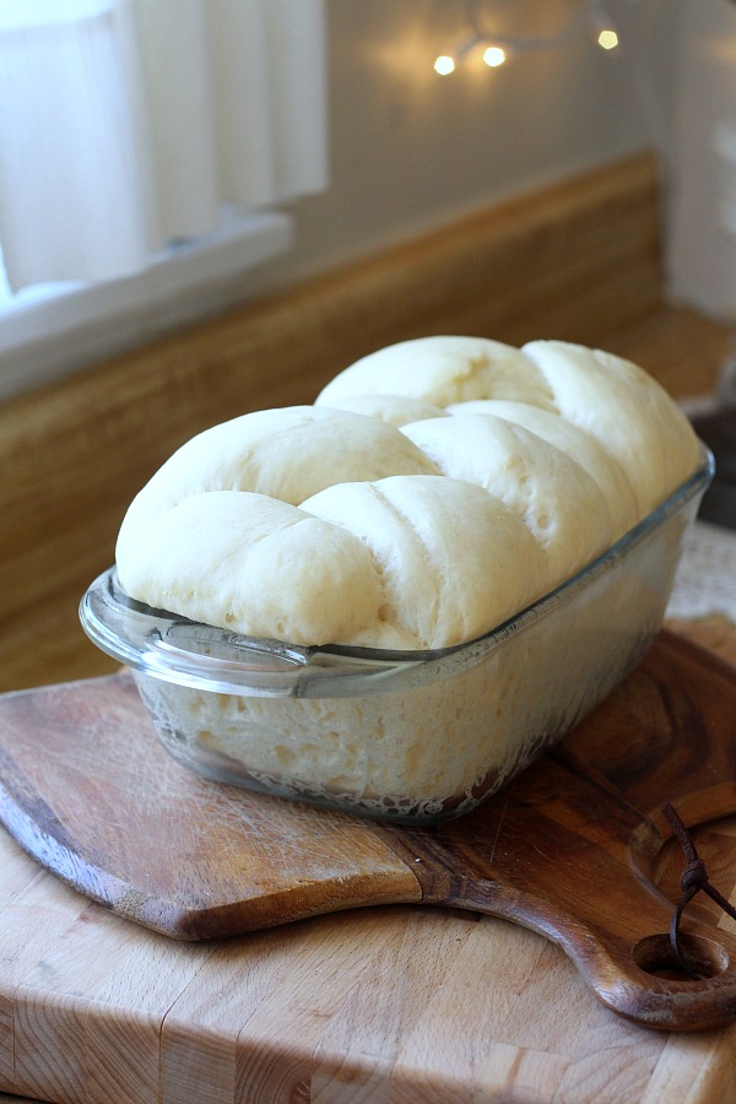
Depth check: which is nearer the camera, the glass baking dish or pixel (672, 731)? Answer: The glass baking dish
How far is it from the risen dough loaf at (406, 494) over to the clear glass pan rim at (335, 660) (cm)? Answer: 6.8 centimetres
I'd like the distance from the camera to the risen dough loaf. Report lengths in cm. Answer: 68.2 centimetres
How far off is pixel (456, 751) from whoever took this picture (cm)? Answer: 69.2 centimetres
Find the depth of the clear glass pan rim. Report lengths in cm. Answer: 65.2 centimetres
I'm wondering how far the glass baking dish at (399, 694) is from pixel (681, 789). Report lengths in cm. Answer: 15.5 centimetres
200 centimetres — is pixel (59, 828) closer than that to the camera? Answer: Yes
depth from camera for pixel (681, 789)
Report lengths in cm. Answer: 76.2 centimetres
